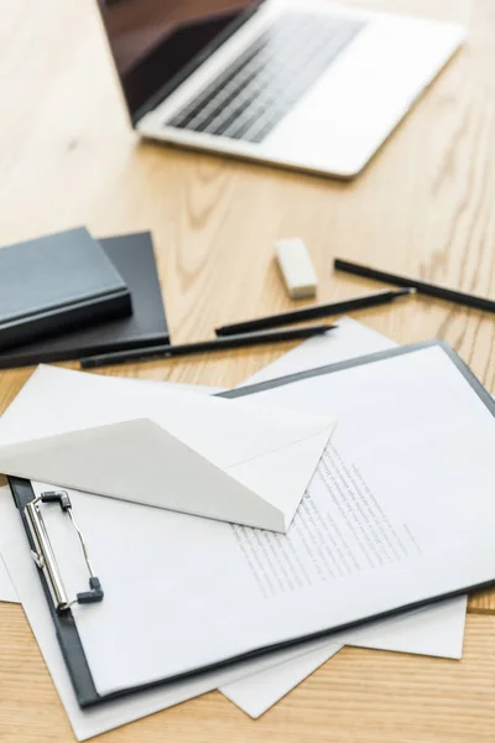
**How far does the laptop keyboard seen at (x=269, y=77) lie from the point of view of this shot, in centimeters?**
112.9 centimeters.

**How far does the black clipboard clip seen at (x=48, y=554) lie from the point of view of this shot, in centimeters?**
76.4 centimeters.

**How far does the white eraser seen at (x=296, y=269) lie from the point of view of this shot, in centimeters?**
94.2 centimeters.

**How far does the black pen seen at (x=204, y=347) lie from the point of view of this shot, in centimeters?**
90.1 centimeters.

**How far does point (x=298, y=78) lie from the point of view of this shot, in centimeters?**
112.5 centimeters.

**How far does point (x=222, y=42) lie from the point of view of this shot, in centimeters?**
116.1 centimeters.

